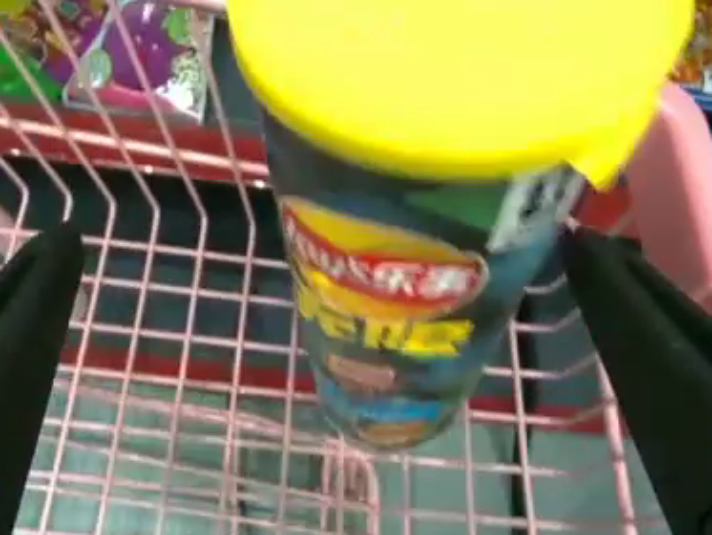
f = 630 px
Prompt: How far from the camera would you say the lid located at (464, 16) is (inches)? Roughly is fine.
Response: Its depth is about 4 in.

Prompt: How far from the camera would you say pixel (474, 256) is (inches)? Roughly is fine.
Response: Its depth is about 5 in.

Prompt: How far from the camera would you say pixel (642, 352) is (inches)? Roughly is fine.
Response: Its depth is about 4 in.

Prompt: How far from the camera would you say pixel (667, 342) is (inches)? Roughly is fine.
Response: Its depth is about 4 in.

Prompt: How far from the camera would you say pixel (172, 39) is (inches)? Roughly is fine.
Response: Its depth is about 18 in.

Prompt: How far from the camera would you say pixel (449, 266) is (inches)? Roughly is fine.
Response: Its depth is about 5 in.

